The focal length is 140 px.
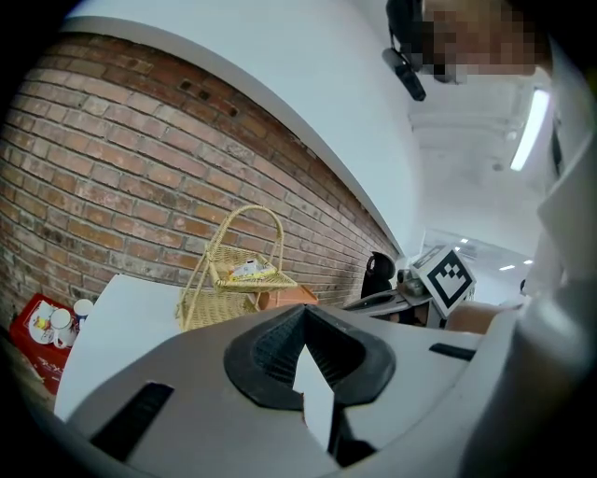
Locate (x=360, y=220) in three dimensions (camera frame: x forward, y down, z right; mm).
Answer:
(1037, -135, 462)

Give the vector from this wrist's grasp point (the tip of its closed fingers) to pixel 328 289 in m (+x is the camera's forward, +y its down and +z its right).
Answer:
(0.885, 0.330, 0.199)

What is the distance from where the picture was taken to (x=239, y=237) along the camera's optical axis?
1.626 ft

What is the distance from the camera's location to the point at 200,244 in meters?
0.411

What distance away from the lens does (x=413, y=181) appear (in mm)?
1443

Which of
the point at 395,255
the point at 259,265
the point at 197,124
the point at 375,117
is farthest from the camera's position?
the point at 395,255

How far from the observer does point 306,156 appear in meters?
0.585

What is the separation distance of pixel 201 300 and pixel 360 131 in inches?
37.54

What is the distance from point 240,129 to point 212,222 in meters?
0.335

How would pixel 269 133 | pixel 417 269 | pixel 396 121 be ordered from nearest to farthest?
pixel 417 269 → pixel 269 133 → pixel 396 121

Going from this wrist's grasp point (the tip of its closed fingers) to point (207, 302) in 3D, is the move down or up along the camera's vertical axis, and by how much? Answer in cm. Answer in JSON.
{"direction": "down", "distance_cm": 13.5}

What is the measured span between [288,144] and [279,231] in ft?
1.383

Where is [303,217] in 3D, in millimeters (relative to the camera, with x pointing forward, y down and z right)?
(670, -98, 13)

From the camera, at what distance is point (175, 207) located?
338 mm

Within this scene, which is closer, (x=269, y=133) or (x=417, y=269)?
(x=417, y=269)

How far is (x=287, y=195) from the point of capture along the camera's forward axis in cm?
58.3

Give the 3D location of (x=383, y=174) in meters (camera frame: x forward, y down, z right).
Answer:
(0.830, -0.438, 0.566)

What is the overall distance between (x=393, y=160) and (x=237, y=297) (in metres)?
1.324

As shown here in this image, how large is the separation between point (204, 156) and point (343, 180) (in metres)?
0.633

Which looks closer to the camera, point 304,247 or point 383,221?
point 304,247

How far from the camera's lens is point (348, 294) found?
4.154ft

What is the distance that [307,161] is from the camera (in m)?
0.596

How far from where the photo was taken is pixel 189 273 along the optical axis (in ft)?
1.329

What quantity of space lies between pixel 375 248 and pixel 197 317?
1.561m

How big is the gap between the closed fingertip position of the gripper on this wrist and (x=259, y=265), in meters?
0.154

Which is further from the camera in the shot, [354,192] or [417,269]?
[354,192]

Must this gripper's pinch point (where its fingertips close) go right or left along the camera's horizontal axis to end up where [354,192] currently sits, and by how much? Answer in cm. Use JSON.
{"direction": "right", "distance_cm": 31.3}
